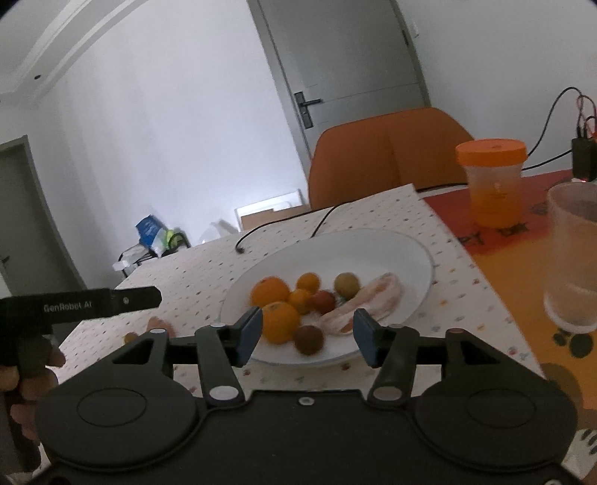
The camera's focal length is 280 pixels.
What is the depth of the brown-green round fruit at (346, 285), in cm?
26.9
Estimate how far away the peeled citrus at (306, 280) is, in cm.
28.0
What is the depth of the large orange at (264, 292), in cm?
27.3
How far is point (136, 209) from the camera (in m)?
1.847
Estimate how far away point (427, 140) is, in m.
0.630
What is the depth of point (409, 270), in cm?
24.2
